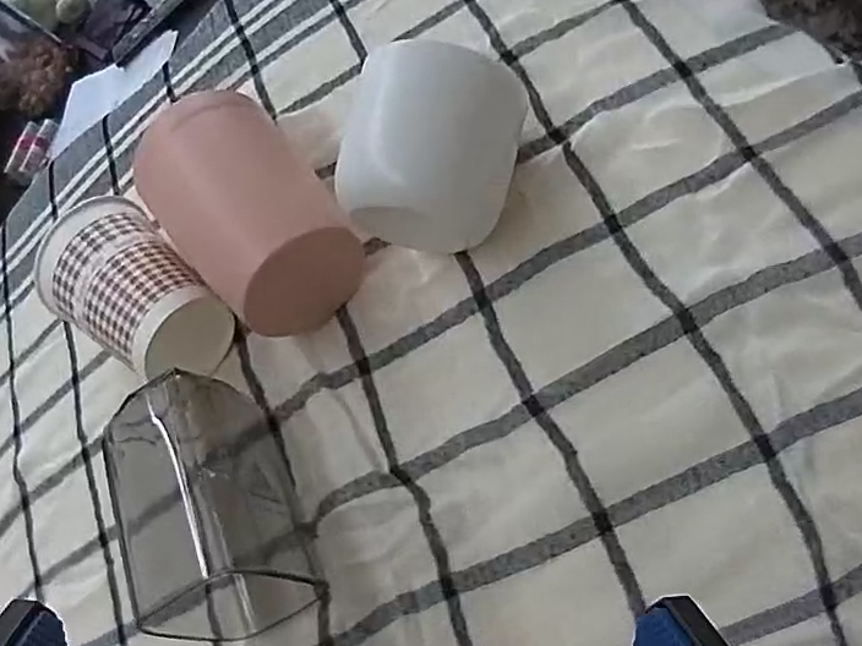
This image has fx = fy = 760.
Moving the white cup near (436, 113) toward the pink cup near (225, 185): is that a move to the left or to the right in this view?
A) right B) left
Answer: B)
Given the white cup near (436, 113), is the cloth near (769, 350) left or right of it in the image?
A) right B) left
Answer: A)
Is the pink cup near (225, 185) less than 3 centimeters in width?
A) Yes B) No
Answer: B)
Please state how far the cloth near (769, 350) has to travel left/right, up/down and forward/back, in directions relative to the camera, to get to the patterned paper cup near (109, 273).
A) right by 24.6 centimeters, then down by 4.2 centimeters, then forward by 11.5 centimeters B) left by 24.6 centimeters, then down by 4.2 centimeters, then forward by 11.5 centimeters C) left by 24.6 centimeters, then up by 4.2 centimeters, then forward by 11.5 centimeters D) right by 24.6 centimeters, then up by 4.2 centimeters, then forward by 11.5 centimeters
Answer: C)
To drag the patterned paper cup near (109, 273) across to the white cup near (436, 113), does it go up or down in the image?
A) down B) up
Answer: B)
